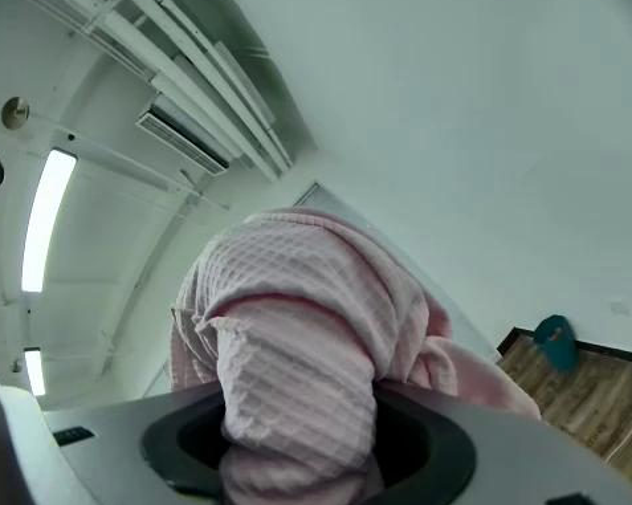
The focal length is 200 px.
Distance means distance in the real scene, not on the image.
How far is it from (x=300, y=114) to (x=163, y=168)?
1523mm

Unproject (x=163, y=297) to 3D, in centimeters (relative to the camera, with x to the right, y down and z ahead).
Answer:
(-214.0, 58.6, 233.1)

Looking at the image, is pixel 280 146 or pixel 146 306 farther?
pixel 146 306

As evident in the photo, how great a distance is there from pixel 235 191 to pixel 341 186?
1.266m

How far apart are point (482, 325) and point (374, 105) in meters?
1.808

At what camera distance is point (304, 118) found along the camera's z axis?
167.1 centimetres

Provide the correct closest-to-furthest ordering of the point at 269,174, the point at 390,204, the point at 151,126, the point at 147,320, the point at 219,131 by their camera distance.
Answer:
the point at 151,126, the point at 219,131, the point at 390,204, the point at 269,174, the point at 147,320

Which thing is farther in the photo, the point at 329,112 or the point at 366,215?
the point at 366,215

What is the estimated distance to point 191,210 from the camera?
2436 mm

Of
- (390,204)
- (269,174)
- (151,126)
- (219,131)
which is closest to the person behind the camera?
(151,126)

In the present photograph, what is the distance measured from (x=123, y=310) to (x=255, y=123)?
11.049ft

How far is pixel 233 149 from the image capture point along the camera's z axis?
5.341ft

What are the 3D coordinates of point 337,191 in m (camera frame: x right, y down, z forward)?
(0.204, -0.586, 1.901)

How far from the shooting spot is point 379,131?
3.561 feet

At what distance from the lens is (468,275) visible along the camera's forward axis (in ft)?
4.482

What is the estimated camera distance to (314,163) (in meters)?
2.024

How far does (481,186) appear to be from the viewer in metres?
0.771

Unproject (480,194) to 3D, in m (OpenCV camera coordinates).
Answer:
(0.789, -0.300, 0.813)

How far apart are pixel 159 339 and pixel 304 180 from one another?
2906 millimetres

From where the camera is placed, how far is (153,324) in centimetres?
231.1

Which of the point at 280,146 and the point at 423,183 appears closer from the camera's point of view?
the point at 423,183

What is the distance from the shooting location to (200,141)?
1.417 meters

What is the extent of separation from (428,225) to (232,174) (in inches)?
87.74
